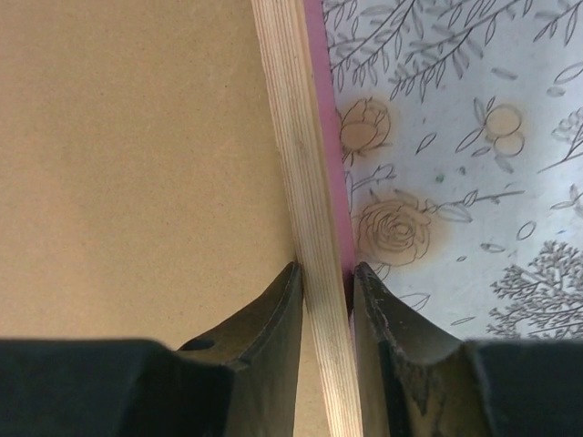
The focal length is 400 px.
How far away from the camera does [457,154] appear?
125mm

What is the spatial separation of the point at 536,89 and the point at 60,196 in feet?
0.632

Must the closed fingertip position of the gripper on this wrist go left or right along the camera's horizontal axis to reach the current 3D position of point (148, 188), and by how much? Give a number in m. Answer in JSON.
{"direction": "left", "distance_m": 0.071}

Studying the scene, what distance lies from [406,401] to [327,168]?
0.090m

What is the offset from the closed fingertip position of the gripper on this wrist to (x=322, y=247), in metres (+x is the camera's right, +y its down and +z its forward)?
(-0.003, -0.010, -0.009)

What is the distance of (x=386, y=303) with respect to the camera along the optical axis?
9.7cm

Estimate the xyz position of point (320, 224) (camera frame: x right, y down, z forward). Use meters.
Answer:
(0.010, 0.002, 0.137)

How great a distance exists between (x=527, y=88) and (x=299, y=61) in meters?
0.069

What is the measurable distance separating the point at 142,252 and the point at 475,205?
14.0 cm

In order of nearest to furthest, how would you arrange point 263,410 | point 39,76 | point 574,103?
point 263,410 < point 574,103 < point 39,76

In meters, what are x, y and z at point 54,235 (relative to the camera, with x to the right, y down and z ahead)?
(-0.111, 0.008, 0.197)

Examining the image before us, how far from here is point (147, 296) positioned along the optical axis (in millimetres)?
190

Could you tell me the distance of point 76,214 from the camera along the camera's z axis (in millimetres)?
186

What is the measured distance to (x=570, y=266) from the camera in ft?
0.404

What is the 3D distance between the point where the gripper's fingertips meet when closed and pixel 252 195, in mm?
40

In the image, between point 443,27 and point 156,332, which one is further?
point 156,332

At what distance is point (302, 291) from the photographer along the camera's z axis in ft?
0.452

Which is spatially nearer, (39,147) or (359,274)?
(359,274)

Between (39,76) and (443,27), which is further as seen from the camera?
(39,76)

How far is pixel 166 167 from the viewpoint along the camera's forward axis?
0.159m

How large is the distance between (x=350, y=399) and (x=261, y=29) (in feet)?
0.468

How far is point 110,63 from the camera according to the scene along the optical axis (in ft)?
0.500

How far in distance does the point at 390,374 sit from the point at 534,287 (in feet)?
0.336

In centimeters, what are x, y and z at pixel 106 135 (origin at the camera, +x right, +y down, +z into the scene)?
(-7.3, -3.3, 16.4)

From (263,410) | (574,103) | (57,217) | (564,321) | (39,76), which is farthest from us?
(57,217)

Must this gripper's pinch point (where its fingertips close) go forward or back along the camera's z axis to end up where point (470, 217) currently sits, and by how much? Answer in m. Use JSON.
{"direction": "back", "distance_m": 0.018}

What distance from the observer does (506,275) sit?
13.2cm
